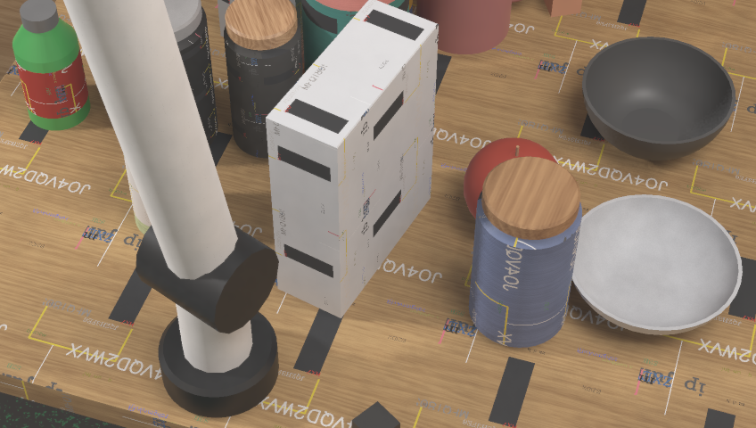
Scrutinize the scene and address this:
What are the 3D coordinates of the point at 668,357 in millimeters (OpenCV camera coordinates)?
(223, 110, 1178)

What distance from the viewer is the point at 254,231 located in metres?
1.26

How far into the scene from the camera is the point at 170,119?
2.938 ft

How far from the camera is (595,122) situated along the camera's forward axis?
128.2 centimetres

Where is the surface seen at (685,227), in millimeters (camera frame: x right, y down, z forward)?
(248, 11, 1238)

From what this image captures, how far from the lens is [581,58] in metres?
1.40

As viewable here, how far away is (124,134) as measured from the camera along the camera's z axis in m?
0.90

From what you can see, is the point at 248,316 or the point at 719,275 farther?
the point at 719,275

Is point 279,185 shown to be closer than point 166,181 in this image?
No

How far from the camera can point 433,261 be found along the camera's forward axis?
4.062 feet

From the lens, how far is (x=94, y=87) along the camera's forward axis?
4.484 feet

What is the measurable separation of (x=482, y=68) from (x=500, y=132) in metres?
0.08

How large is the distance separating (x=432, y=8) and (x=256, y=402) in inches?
16.63

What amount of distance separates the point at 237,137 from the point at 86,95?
0.467ft

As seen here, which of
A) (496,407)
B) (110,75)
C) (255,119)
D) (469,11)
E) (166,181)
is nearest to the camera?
(110,75)

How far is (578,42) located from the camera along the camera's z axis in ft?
4.62

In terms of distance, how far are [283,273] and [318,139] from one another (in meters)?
0.17

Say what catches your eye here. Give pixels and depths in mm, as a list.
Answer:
- jar (259, 65): 1221 mm
